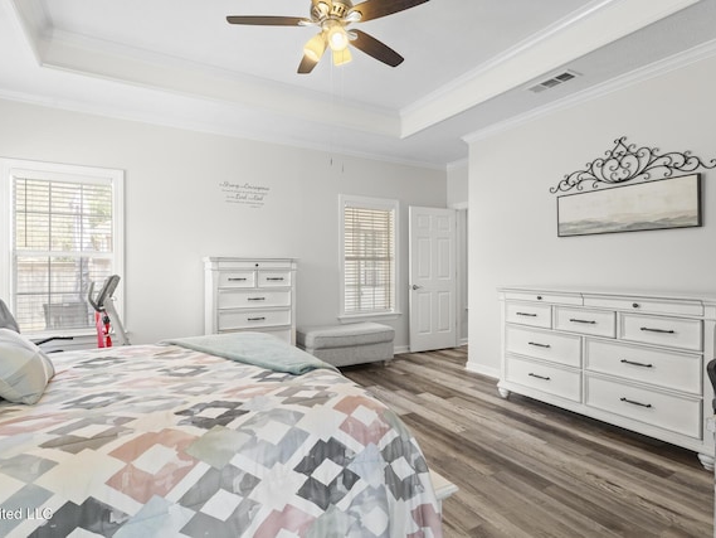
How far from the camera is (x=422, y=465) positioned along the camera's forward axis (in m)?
1.50

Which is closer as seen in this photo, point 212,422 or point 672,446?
point 212,422

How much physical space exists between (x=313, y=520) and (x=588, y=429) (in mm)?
2668

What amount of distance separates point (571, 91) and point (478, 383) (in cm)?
288

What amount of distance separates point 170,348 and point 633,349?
10.1ft

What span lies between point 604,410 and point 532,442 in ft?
2.16

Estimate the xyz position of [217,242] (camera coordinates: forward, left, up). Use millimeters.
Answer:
(4443, 1548, 290)

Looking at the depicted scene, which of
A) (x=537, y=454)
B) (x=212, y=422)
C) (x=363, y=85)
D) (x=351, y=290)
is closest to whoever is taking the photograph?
(x=212, y=422)

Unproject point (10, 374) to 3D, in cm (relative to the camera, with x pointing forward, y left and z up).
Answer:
(152, 132, -40)

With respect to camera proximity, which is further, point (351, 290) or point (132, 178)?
point (351, 290)

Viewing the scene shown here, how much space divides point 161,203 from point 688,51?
4588mm

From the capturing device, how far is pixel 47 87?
3.38 meters

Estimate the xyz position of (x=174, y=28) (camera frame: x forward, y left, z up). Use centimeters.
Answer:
(300, 137, 179)

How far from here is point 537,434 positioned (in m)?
3.01

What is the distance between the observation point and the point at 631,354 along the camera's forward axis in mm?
2930

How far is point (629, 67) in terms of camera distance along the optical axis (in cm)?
323

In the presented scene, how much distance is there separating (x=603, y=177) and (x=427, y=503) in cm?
326

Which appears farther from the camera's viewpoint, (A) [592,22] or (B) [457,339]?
(B) [457,339]

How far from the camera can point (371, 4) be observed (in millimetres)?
2109

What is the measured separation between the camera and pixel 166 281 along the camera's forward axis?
164 inches

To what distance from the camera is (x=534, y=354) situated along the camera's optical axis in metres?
3.57

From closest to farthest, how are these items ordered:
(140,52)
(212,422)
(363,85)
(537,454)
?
1. (212,422)
2. (537,454)
3. (140,52)
4. (363,85)

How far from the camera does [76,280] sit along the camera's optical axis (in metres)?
3.80
